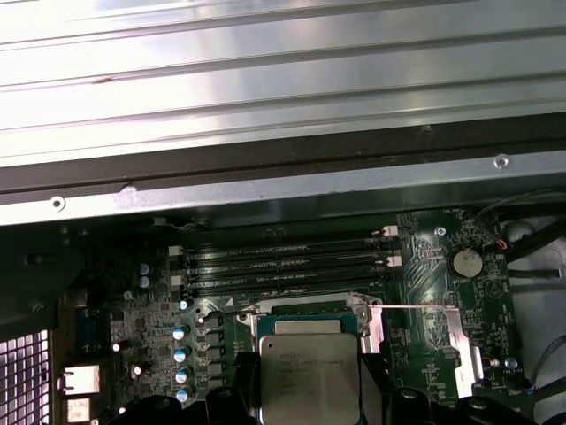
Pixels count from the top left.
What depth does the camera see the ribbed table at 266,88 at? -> 0.292 m
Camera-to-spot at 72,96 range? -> 0.298 m
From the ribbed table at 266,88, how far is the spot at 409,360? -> 0.235 m
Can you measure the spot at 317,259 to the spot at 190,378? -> 0.122 m
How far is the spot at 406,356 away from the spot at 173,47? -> 0.306 m
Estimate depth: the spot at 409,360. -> 0.241 m
